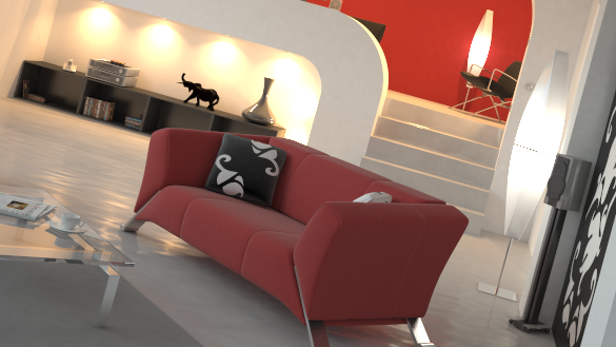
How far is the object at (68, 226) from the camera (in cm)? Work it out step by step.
Edge pixels: (49, 220), (88, 228)
Physical size ~ 18.2 cm
Size in pixels = sqrt((88 - 49)**2 + (228 - 220)**2) = 40 px
Focal length ~ 930 px
Distance = focal length * physical size / size in pixels = 930 * 18.2 / 40 = 423.1 cm
